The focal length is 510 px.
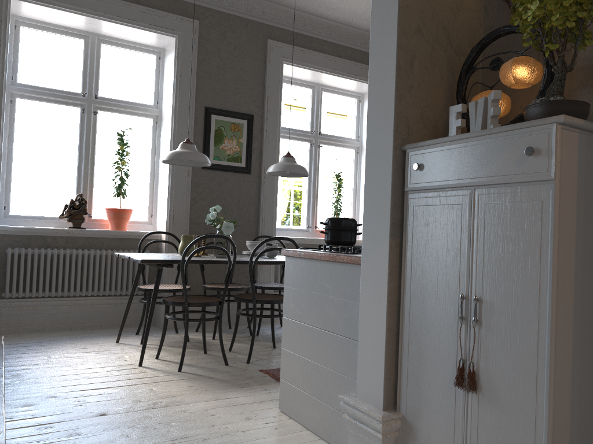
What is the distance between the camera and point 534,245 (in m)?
1.46

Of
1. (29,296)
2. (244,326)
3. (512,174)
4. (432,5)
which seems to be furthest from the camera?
(244,326)

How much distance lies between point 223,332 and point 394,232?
3.21 meters

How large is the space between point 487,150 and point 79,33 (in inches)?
177

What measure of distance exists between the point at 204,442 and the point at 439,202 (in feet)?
4.83

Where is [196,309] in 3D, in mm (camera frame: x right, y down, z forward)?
(-1183, 850, 4971)

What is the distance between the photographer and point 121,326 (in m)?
4.13

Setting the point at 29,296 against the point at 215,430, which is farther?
the point at 29,296

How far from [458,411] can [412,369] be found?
239mm

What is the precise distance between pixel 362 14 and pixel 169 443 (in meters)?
4.64

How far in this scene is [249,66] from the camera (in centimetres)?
530

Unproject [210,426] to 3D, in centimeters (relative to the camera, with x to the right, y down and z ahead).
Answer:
(-52, 98, 245)

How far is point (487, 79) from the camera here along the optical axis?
2.15m

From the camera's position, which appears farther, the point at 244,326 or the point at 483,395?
the point at 244,326

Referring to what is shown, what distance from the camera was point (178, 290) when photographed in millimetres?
4226

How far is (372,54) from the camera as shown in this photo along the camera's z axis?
2080 mm

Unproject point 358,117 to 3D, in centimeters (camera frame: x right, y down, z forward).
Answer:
(50, -133, 651)

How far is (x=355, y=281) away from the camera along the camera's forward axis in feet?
7.17

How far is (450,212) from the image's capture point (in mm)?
1737

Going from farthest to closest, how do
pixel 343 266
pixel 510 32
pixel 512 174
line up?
pixel 343 266, pixel 510 32, pixel 512 174

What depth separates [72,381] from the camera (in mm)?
3060

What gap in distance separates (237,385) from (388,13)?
2.27 m

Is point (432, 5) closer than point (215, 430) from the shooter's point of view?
Yes
